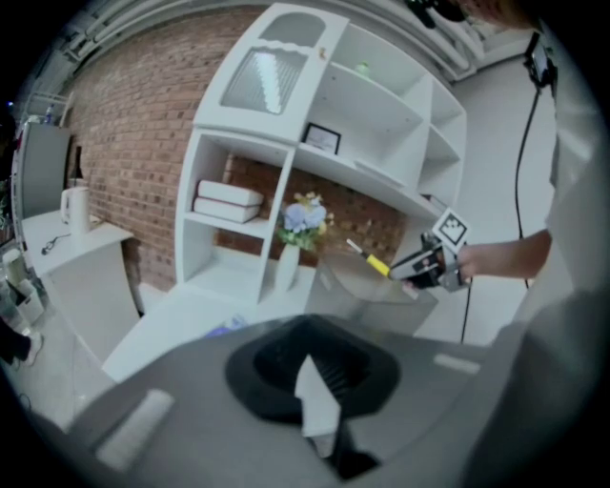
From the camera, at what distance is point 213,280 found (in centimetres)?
47.9

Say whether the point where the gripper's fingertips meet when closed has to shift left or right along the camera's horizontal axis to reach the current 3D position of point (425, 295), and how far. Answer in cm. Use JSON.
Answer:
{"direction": "right", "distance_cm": 39.0}

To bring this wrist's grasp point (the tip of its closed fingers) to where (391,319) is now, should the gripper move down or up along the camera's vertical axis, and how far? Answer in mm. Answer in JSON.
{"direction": "down", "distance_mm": 121}

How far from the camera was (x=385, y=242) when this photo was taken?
0.804m

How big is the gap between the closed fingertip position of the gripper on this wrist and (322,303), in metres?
0.268

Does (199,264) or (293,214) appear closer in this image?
(293,214)

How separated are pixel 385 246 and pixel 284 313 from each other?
695mm

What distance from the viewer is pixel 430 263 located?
9.06 inches

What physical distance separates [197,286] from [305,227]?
42.5 cm

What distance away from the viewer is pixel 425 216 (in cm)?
55.7

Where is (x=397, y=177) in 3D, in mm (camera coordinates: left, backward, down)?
(-357, -476, -261)

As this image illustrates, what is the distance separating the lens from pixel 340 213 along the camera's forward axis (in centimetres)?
71.6

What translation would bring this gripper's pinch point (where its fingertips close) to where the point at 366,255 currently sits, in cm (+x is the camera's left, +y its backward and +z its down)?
(-12.7, -19.8, -2.8)

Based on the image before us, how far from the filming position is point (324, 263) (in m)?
0.379

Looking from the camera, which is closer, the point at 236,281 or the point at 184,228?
the point at 184,228

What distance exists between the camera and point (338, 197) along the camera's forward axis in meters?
0.691

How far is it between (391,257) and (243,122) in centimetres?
98.5

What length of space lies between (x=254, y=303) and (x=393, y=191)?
1.988 feet

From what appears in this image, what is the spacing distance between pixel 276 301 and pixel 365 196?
659 mm

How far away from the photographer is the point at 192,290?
15.75 inches

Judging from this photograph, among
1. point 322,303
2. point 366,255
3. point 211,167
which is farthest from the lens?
point 211,167

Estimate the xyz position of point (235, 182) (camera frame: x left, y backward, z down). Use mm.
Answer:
(329, -602, -290)

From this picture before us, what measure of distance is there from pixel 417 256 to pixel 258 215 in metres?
0.637

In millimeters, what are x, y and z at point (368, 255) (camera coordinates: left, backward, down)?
(-139, -307, 26)

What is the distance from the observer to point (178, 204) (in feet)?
1.081

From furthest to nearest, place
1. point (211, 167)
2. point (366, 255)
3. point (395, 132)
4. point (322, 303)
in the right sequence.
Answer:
point (395, 132)
point (211, 167)
point (322, 303)
point (366, 255)

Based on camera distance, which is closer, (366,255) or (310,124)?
(366,255)
